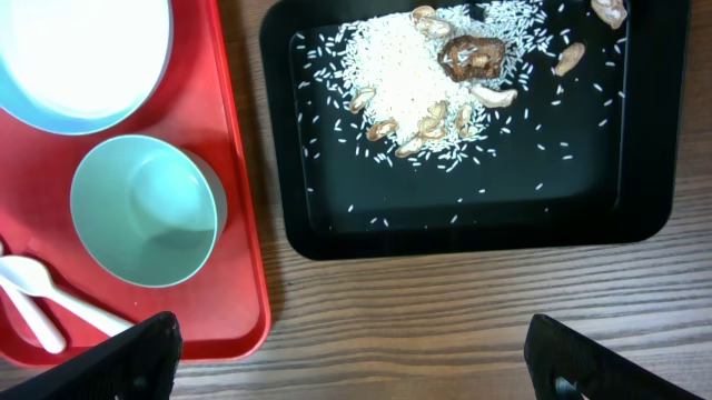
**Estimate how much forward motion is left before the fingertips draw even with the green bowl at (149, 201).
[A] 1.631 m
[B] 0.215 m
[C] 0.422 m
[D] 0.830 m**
B

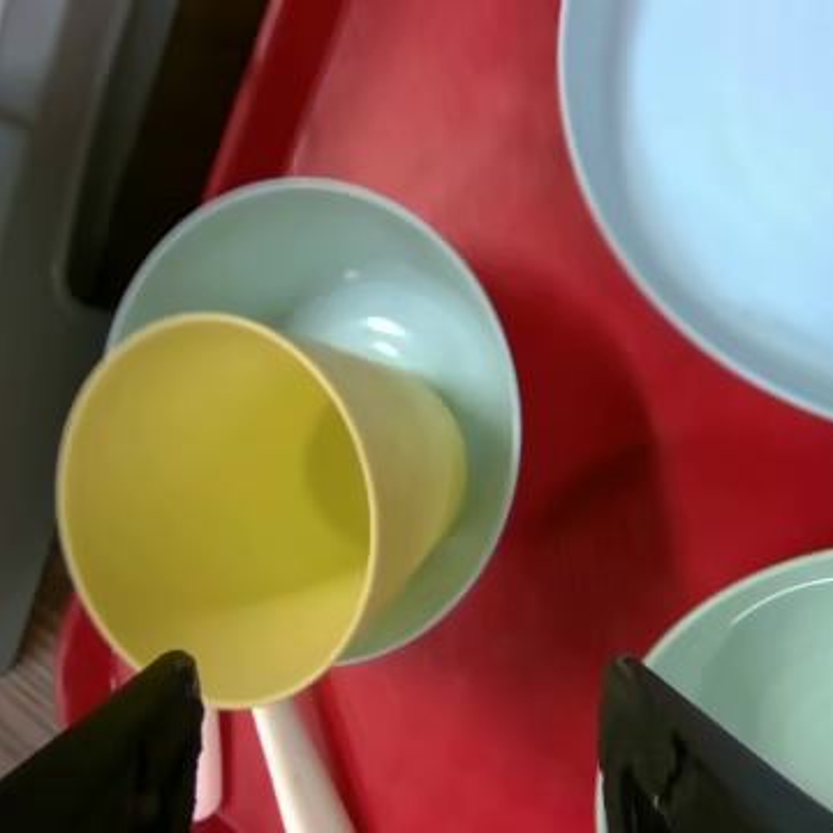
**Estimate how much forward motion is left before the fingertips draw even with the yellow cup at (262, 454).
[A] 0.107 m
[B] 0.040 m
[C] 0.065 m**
A

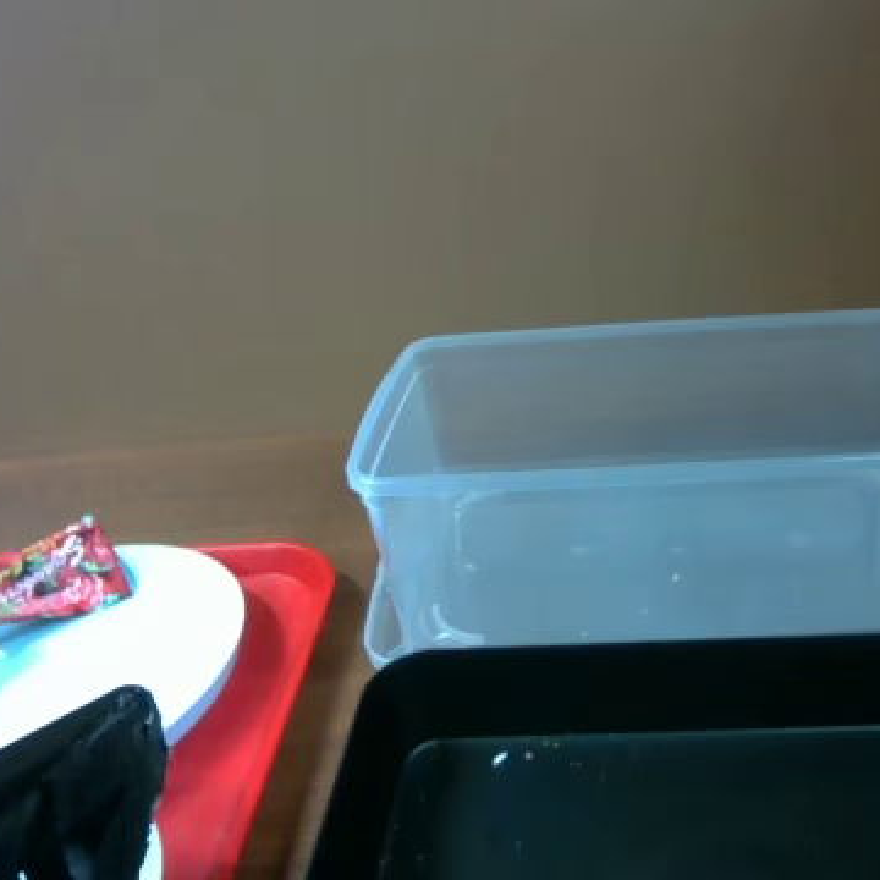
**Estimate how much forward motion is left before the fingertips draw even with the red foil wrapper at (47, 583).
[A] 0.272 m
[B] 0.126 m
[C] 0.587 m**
A

